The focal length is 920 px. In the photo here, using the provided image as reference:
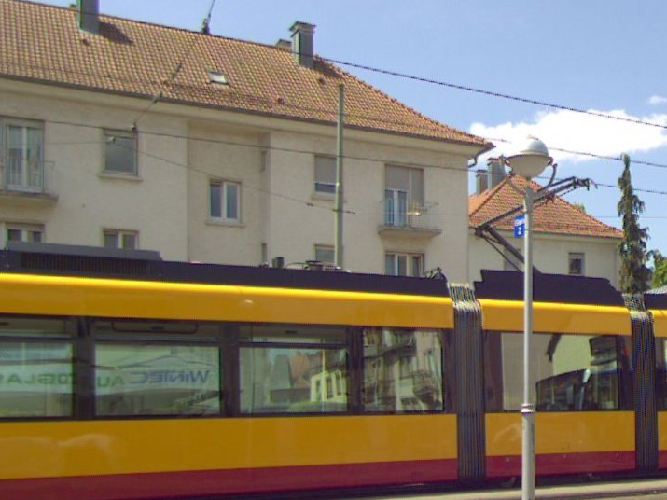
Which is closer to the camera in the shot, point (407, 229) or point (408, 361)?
point (408, 361)

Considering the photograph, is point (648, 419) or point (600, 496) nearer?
point (600, 496)

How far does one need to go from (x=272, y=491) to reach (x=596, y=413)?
5.38 m

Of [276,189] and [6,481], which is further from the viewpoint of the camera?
[276,189]

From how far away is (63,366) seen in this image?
14.5 meters

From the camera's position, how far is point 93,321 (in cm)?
1457

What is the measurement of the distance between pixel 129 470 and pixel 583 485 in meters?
6.23

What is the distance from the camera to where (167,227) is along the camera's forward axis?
30.1 m

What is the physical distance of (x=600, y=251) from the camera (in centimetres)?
5127

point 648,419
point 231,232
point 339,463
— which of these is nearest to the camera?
point 339,463

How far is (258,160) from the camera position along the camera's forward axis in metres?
31.9

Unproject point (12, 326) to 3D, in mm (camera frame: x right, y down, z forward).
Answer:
(-3785, 944, 12084)

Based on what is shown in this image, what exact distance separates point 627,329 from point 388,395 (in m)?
4.55

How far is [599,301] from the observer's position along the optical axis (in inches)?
595

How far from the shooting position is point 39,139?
29.3 metres

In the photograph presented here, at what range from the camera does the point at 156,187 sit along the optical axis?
30.1 metres

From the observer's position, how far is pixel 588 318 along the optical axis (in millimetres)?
14927

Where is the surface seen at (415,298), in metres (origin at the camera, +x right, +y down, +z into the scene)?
(1.24, 0.69, 13.93)

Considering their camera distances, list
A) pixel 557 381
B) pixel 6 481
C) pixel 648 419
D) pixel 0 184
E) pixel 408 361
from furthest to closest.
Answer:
pixel 0 184
pixel 557 381
pixel 648 419
pixel 408 361
pixel 6 481

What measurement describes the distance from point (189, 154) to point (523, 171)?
23175mm

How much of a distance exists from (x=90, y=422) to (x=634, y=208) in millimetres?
41797

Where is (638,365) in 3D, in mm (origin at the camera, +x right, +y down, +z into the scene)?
(5260, 1872, 15267)

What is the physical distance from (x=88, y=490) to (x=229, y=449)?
1777 mm
